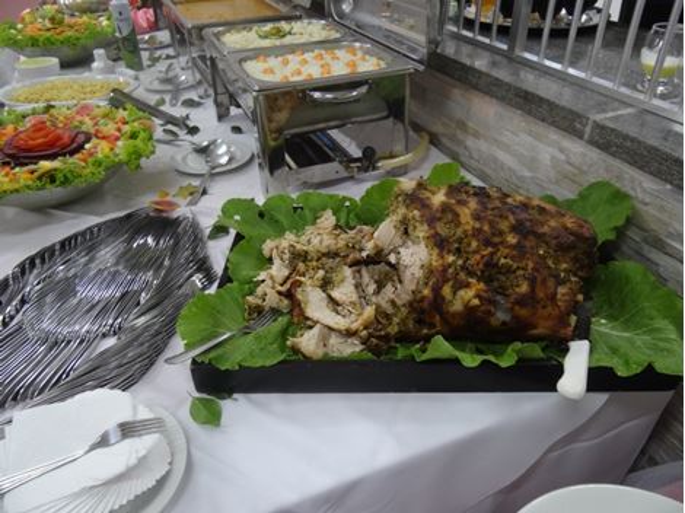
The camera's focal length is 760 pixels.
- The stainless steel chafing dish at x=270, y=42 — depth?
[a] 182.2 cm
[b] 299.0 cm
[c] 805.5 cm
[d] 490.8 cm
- a
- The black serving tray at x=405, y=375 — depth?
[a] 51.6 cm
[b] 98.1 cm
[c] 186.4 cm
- b
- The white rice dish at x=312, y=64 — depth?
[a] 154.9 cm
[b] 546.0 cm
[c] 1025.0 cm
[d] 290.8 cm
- a
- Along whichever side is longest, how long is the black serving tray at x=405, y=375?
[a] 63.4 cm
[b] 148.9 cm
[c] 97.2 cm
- a
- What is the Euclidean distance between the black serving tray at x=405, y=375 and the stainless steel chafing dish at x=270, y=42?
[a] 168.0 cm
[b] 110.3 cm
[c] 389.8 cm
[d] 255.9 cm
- b
